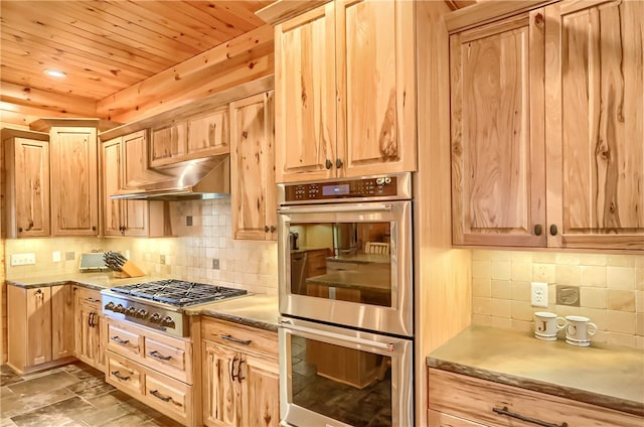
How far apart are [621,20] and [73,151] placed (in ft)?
15.0

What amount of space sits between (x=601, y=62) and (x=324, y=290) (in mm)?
1511

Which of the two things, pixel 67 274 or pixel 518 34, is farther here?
pixel 67 274

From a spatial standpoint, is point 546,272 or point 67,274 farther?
point 67,274

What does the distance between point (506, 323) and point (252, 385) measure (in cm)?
147

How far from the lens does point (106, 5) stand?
2.56m

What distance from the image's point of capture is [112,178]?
12.9ft

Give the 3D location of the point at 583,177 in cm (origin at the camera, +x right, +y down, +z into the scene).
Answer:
(106, -15, 154)

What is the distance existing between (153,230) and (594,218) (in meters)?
3.35

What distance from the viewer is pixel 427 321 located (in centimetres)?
162

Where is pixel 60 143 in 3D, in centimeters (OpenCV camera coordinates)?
(-275, -74, 399)

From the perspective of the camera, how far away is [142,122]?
3.39 m

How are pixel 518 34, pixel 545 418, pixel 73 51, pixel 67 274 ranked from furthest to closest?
pixel 67 274 > pixel 73 51 > pixel 518 34 > pixel 545 418

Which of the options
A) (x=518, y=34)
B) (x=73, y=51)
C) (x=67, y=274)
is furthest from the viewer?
(x=67, y=274)

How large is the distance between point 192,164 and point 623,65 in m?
2.63

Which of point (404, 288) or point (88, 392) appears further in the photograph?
point (88, 392)

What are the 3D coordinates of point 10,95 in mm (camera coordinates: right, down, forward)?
(-3254, -1235, 3957)

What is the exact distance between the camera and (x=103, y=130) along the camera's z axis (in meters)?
4.09

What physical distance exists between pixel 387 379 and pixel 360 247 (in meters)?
0.59

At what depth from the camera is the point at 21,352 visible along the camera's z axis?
12.1ft

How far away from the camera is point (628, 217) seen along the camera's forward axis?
1.45 meters

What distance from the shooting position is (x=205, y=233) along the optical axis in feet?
11.2

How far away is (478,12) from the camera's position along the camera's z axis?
174cm
